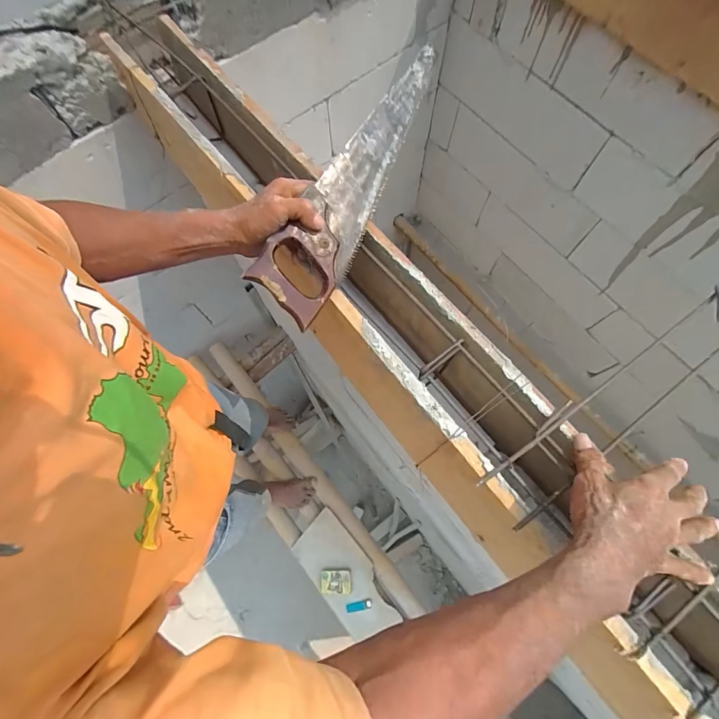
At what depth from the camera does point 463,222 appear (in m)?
1.644

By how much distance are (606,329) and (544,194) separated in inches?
21.82

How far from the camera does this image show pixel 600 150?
1.026 meters

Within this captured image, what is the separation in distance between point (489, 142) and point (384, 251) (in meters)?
1.105

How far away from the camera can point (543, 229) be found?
1.328 meters

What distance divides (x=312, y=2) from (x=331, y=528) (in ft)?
4.603

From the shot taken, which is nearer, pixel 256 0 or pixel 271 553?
pixel 256 0

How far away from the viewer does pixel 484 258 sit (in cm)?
168.8

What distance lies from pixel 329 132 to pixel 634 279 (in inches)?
41.21

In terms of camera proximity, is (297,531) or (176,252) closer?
(176,252)

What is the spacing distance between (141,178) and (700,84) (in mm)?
1192

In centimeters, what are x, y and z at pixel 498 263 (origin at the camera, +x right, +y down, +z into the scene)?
(60.6, -41.6, 163.2)

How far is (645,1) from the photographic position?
757 millimetres

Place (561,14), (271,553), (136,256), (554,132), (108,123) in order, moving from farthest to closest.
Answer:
(271,553) → (554,132) → (561,14) → (108,123) → (136,256)

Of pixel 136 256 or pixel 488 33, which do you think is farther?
pixel 488 33

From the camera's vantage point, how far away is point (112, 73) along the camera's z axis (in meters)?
0.689

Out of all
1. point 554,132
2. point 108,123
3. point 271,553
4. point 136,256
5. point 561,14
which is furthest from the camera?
point 271,553

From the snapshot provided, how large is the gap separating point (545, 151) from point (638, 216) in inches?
13.08

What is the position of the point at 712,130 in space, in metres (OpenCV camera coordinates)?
(0.764, -0.494, 0.810)

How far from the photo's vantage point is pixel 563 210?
1.209 meters

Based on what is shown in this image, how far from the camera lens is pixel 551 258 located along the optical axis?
138.7 cm

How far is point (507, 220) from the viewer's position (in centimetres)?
141.6

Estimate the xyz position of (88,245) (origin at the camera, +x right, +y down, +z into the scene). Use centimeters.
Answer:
(-28.4, -11.9, 39.3)
